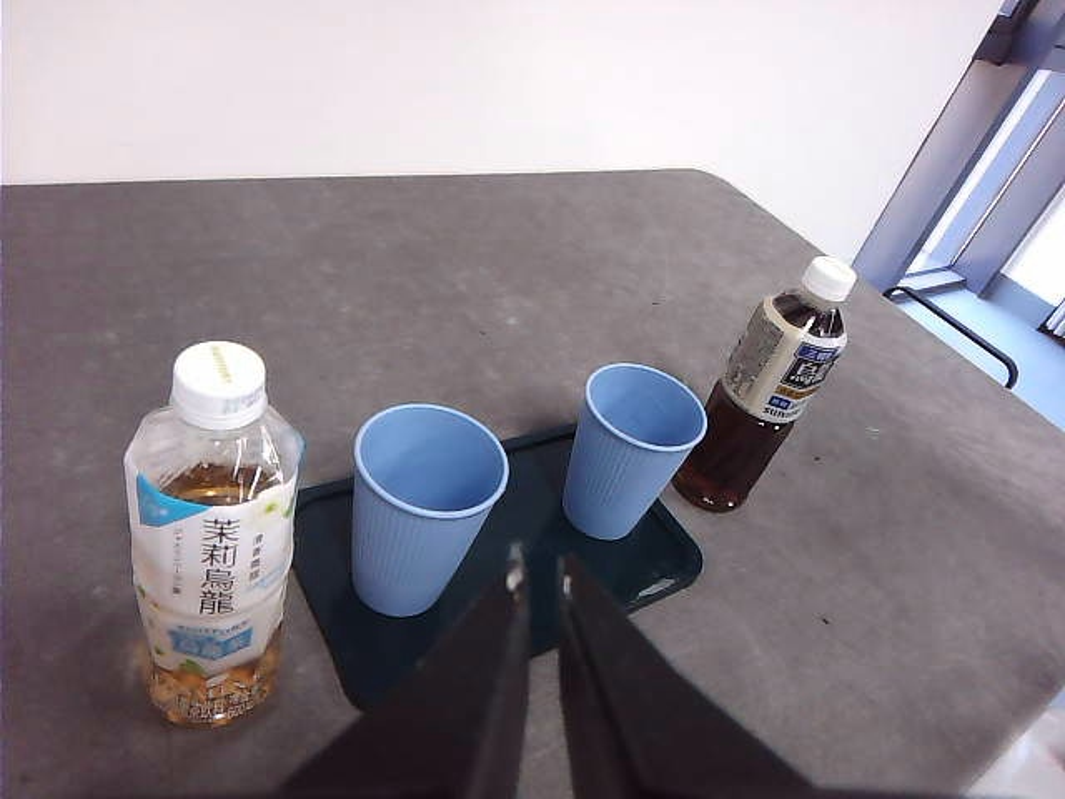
Which is physically smaller: the blue cup at pixel (x=430, y=465), or the white cap at pixel (x=220, y=375)?
Answer: The white cap.
Answer farther or closer: relative to the camera, which way must the white cap at pixel (x=220, y=375) move to reach the blue cup at pixel (x=430, y=465)?
Answer: Farther.
The bottle at pixel (x=212, y=458) is where the blue cup at pixel (x=430, y=465) has to end up. Which way does it move, left or right?
Answer: Left.
answer left or right: which way must the white cap at pixel (x=220, y=375) move to be horizontally centred in the image?
Answer: Right.
